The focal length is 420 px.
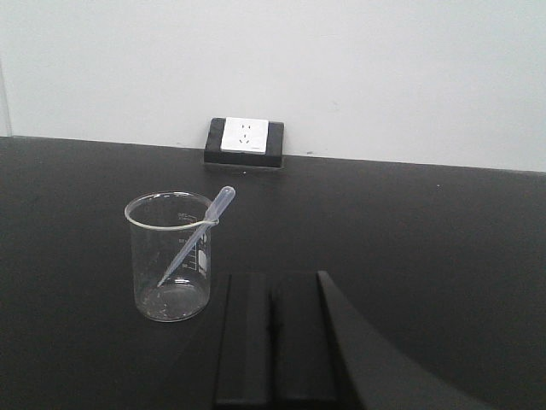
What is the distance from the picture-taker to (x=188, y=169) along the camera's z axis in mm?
755

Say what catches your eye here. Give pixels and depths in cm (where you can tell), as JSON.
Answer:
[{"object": "black table", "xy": [426, 240], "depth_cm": 55.5}, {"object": "clear glass beaker", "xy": [169, 257]}, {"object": "thin plastic pipette", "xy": [220, 203], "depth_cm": 35.5}, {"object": "white power socket", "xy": [245, 137], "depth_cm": 80.8}]

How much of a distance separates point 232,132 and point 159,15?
252 mm

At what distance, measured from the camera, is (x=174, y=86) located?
32.88 inches

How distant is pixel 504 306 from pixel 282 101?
1.798 ft

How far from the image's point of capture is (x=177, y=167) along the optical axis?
0.761m

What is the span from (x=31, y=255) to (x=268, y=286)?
44.7 centimetres

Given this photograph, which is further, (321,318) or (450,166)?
(450,166)

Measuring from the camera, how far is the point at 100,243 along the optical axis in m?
0.499

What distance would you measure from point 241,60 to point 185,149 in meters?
0.212

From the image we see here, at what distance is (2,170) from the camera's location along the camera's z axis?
2.275ft

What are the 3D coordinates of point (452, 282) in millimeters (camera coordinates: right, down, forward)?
(197, 99, 466)

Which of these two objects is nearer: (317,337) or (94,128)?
(317,337)

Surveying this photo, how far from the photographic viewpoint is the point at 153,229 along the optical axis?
337 millimetres

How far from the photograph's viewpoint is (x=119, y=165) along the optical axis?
0.751 m

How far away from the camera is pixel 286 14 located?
0.779m

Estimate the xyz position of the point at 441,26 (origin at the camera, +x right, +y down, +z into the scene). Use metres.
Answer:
(0.308, -0.304, 0.776)

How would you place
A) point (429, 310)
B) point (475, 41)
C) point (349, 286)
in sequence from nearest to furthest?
point (429, 310) < point (349, 286) < point (475, 41)
